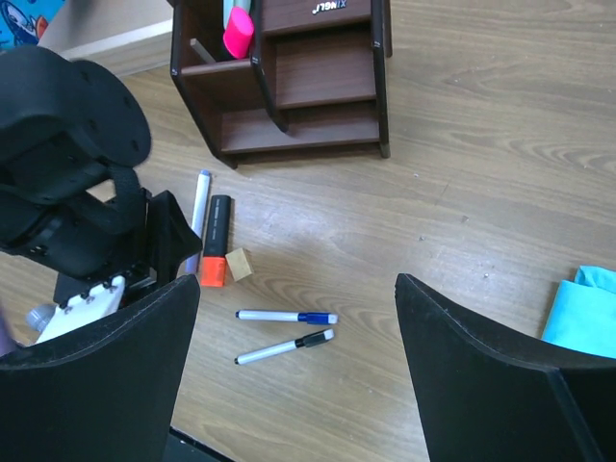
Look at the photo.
Query: Is the black-capped marker seen at [285, 347] nearer the camera than the pink-ended highlighter seen at [237, 34] is? Reply YES or NO.
Result: NO
Query: the depth at the point at [258, 173]? [millimeters] No need to be exact.
Result: 443
Query: From the camera, how far is the point at [26, 297]? [millimeters] No need to be exact.
Result: 491
Query: If I'm looking through this camera, how far away is the organiser seen at [318, 96]? [millimeters] No need to be exact.
Result: 345
Query: Pick the farther one: the point at [48, 292] or the point at [516, 230].
Result: point at [48, 292]
Query: Can you tell how far the point at [346, 203] is from the camera? [millimeters] No need to be exact.
Result: 412
Query: camera to the point at [486, 127] distance pls
[millimeters] No need to be exact.
Result: 391
Query: What distance is the point at [511, 131] from the camera at? [millimeters] No need to be exact.
Result: 384
